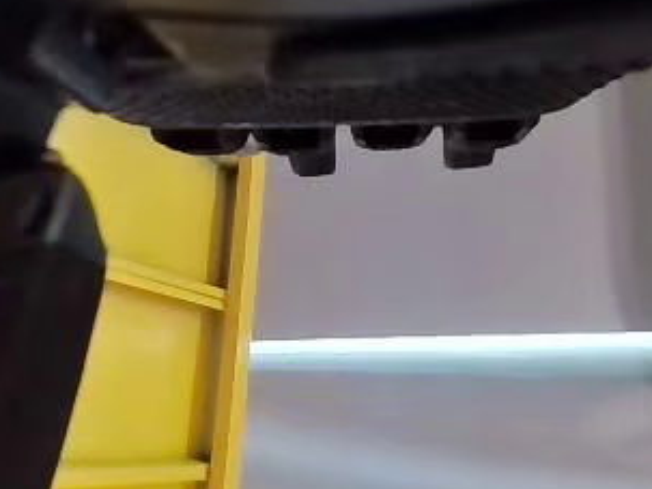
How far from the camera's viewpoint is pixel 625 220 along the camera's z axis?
36.88 inches

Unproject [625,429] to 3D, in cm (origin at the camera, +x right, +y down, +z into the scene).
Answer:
(38.7, 24.3, 86.6)

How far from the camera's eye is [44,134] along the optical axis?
58 millimetres

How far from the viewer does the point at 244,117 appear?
0.07m

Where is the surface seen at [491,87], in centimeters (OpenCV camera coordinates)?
(1.6, -1.5, 6.4)

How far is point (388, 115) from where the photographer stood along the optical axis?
2.84 inches

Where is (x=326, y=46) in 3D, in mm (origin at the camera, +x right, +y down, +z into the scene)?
(0, -17, 59)

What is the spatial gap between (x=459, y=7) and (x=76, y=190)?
1.55 inches

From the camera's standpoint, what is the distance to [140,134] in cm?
15.1

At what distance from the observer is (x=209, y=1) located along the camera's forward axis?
0.06 m

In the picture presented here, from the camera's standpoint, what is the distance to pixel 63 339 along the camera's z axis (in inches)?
2.53

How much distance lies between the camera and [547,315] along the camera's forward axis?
0.96 meters

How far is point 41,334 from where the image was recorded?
6.1 cm
